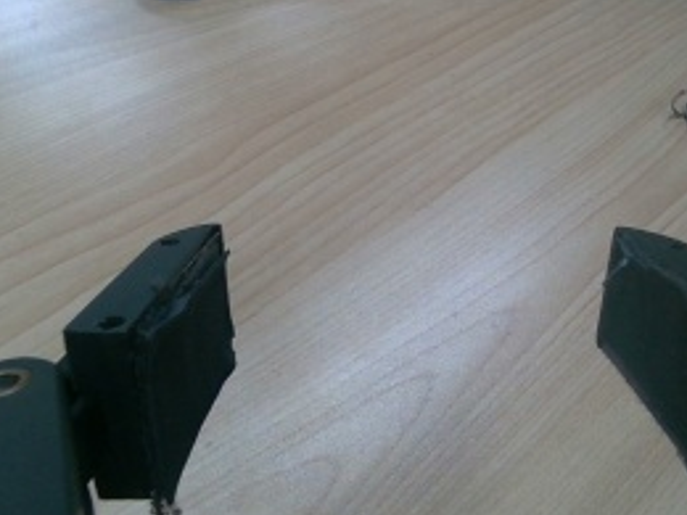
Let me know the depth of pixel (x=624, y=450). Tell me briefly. The range from the camera to pixel (x=624, y=450) is 6.6 inches.
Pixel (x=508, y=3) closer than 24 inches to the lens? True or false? true
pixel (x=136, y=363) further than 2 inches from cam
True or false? true
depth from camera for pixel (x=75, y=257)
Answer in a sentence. The estimated depth of pixel (x=75, y=257) from the camera is 8.2 inches.
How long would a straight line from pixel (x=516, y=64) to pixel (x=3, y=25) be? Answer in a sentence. Pixel (x=3, y=25) lies at a distance from pixel (x=516, y=64) of about 9.9 inches.
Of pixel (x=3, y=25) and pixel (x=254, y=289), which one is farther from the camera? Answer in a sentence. In this photo, of pixel (x=254, y=289) and pixel (x=3, y=25), the more distant one is pixel (x=3, y=25).
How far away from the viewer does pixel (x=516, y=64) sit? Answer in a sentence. The distance from the camera to pixel (x=516, y=64) comes out to 11.0 inches.
